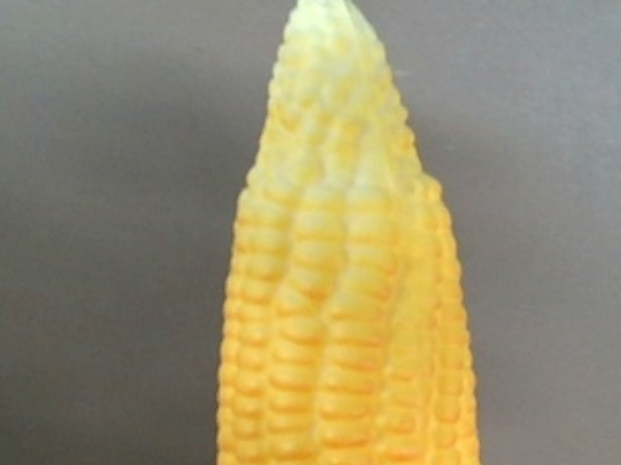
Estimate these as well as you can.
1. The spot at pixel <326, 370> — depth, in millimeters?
~116 mm
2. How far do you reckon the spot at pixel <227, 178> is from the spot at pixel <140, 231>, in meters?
~0.044 m
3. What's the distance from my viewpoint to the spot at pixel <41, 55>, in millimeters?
~329 mm
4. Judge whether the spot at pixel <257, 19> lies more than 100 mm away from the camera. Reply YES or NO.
YES
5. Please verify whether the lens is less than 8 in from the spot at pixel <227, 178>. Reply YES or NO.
NO
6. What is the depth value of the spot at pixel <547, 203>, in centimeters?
~29.0 cm
